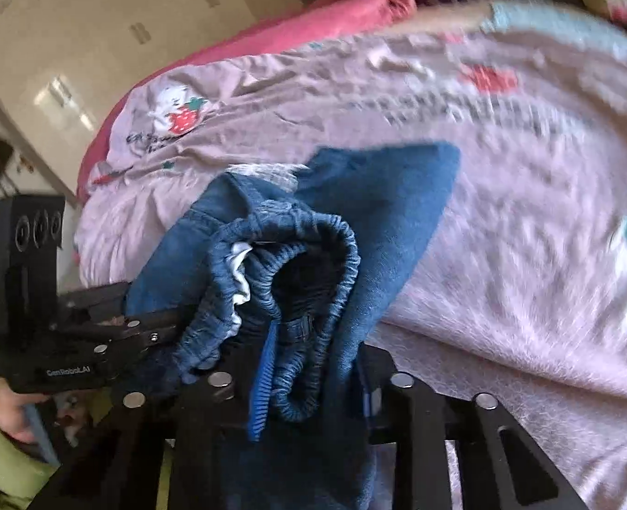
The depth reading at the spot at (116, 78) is 57.1 inches.
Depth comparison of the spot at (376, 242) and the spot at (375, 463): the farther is the spot at (376, 242).
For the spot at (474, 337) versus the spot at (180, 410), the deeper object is the spot at (474, 337).
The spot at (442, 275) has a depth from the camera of 5.0 inches.
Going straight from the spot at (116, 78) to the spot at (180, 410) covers 96.0 inches.
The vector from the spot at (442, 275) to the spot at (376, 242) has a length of 1.5 inches.
